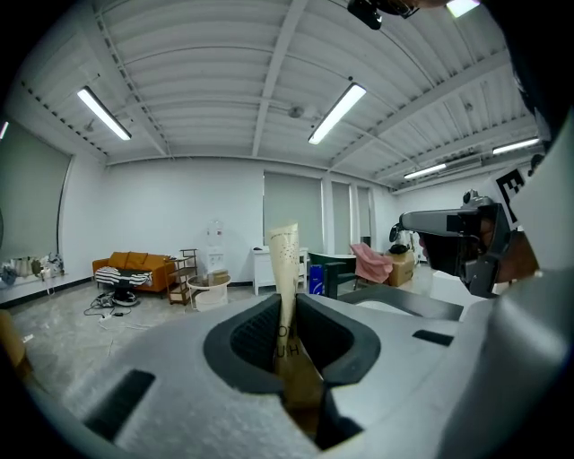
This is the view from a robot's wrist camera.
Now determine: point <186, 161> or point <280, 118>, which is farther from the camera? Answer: point <186, 161>
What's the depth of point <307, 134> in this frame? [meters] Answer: approx. 2.22 meters
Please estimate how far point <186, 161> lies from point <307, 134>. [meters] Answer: approx. 2.59 meters
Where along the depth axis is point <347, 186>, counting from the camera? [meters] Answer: approx. 3.73 meters
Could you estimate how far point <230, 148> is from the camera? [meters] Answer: approx. 2.47 meters
